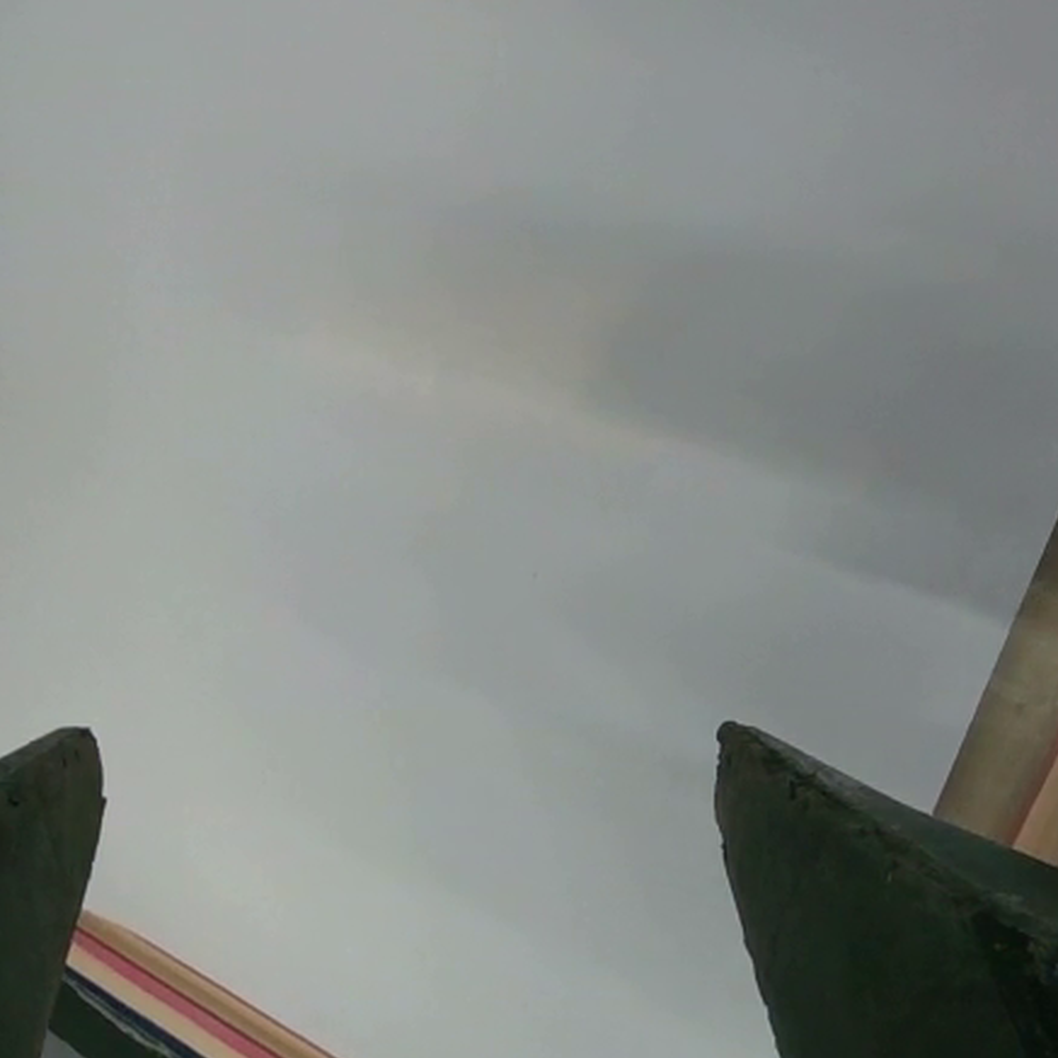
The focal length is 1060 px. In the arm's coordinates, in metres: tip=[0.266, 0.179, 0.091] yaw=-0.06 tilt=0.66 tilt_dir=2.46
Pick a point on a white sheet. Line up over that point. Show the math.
White sheet: at (470, 347)
Spot straight below the gripper: (610, 564)
Error right in the image ≈ -0.031 m
Error up in the image ≈ 0.038 m
Image right, in the arm's axes = (cos(yaw), sin(yaw)) = (cos(-0.06), sin(-0.06)) = (0.998, -0.060)
Image up, in the arm's axes = (-sin(yaw), cos(yaw)) = (0.060, 0.998)
Move = error right × image right + error up × image up = -0.031 × (0.998, -0.060) + 0.038 × (0.060, 0.998) = (-0.029, 0.040) m
New position = tip + move = (0.266, 0.179) + (-0.029, 0.040) = (0.237, 0.219) m
Distance to move = √((-0.029)² + 0.040²) = 0.049 m
Lined up before the move (within 0.02 m)? 0.049 ≥ 0.02, so no
